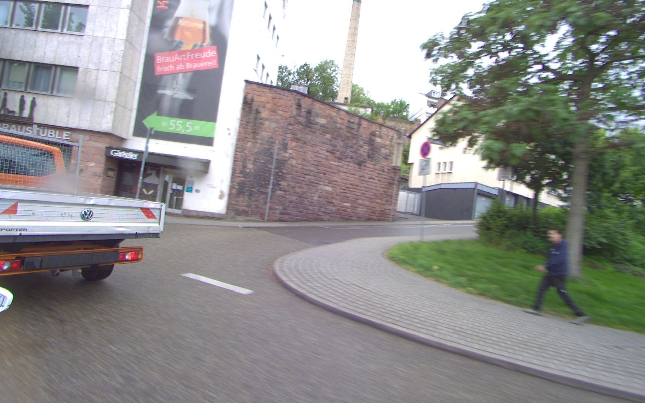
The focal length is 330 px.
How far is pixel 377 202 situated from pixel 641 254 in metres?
12.9

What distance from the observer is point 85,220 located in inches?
135

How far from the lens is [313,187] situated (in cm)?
1927

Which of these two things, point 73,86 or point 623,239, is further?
point 73,86

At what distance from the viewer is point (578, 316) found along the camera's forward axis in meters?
6.05

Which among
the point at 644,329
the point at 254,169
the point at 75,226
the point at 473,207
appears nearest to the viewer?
the point at 75,226

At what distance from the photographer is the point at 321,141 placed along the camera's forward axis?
1931cm

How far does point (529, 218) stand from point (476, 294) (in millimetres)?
9337

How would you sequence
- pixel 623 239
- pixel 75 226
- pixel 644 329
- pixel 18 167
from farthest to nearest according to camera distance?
pixel 623 239
pixel 644 329
pixel 18 167
pixel 75 226

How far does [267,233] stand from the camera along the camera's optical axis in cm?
1318

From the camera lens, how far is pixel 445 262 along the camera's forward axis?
916cm

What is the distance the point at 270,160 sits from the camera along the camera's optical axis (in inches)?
714

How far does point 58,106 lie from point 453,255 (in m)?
20.7

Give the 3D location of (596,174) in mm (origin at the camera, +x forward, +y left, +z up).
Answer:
(13741, -11315, 1456)

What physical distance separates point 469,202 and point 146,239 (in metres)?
28.4

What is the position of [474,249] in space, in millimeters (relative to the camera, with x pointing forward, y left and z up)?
(11580, -5247, -1308)

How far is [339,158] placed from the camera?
65.7 ft

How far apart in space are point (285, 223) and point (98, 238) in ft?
47.2

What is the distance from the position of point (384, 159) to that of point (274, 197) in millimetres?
8340

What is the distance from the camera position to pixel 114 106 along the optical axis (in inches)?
689

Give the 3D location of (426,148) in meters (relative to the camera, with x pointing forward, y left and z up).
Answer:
(12.00, -3.70, 2.14)

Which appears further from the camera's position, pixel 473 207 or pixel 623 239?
pixel 473 207
